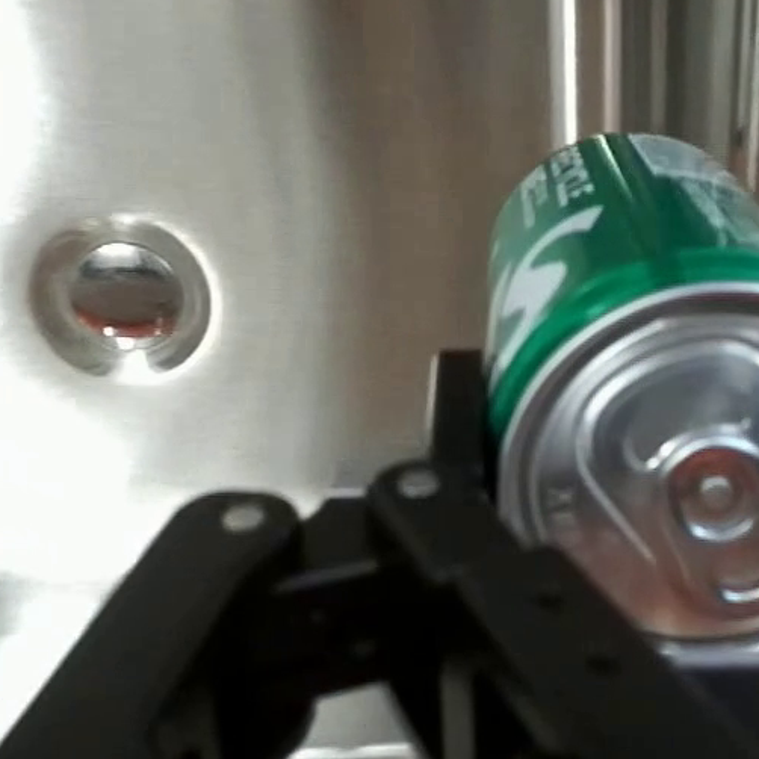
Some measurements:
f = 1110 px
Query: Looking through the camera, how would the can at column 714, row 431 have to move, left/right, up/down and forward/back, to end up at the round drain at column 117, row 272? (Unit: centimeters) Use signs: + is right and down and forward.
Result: (-15.8, -2.7, 27.2)
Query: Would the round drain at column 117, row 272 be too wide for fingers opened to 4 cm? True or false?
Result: True
